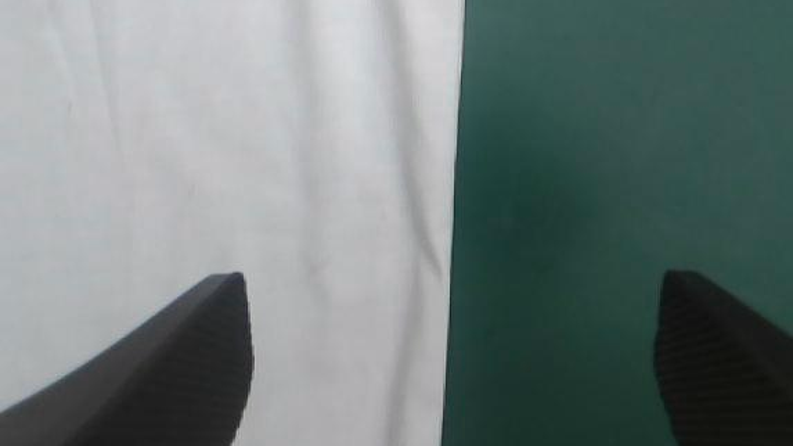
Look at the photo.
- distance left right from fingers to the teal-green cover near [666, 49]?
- 7.9 cm to the right.
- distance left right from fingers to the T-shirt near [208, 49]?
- 8.8 cm to the left.
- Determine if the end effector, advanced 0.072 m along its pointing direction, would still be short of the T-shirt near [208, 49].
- Yes.
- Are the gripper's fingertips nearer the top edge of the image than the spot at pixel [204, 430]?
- Yes.
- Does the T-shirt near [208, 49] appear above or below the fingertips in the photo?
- Above.
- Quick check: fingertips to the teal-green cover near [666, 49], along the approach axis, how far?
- 14.1 cm.
